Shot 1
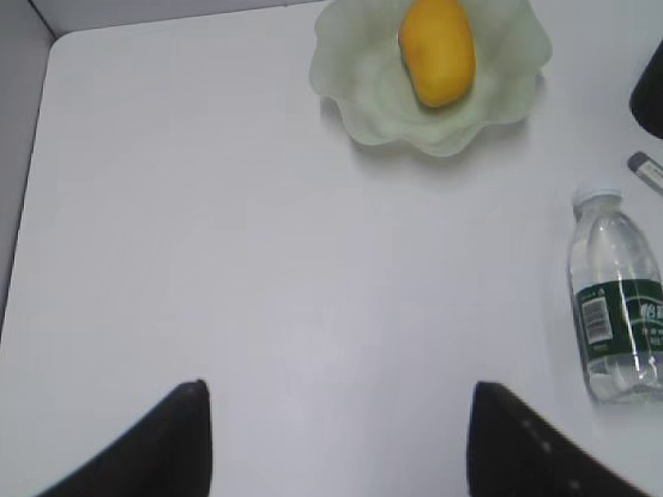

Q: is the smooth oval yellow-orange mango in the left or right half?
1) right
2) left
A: 1
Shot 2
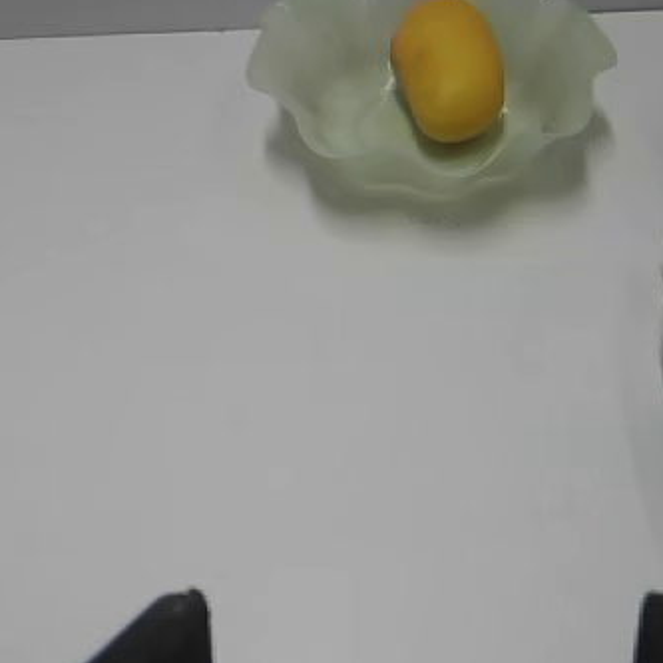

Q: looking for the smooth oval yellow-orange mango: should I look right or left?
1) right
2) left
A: 1
